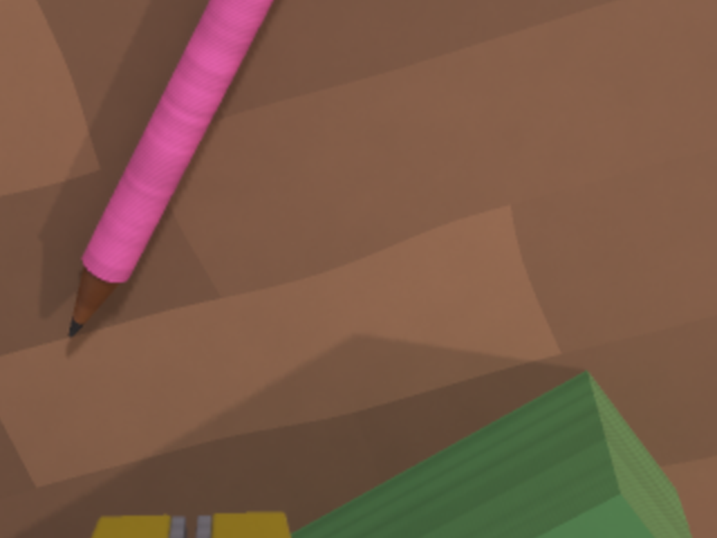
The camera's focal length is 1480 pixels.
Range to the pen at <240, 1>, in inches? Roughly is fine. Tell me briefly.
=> Seen from the camera, the pen at <240, 1> lies at a depth of 8 inches.
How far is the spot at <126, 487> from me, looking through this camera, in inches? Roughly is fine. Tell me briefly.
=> The distance between the lens and the spot at <126, 487> is 10 inches.
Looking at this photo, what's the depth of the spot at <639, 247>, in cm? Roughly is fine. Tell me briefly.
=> The spot at <639, 247> appears at a camera distance of 23 centimetres.
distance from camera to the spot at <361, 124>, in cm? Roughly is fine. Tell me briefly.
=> From where the picture was taken, the spot at <361, 124> is about 22 centimetres away.
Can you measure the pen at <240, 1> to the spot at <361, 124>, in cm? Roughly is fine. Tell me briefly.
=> A string stretched from the pen at <240, 1> to the spot at <361, 124> would measure 3 centimetres.
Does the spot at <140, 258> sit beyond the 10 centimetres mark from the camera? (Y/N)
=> Y.
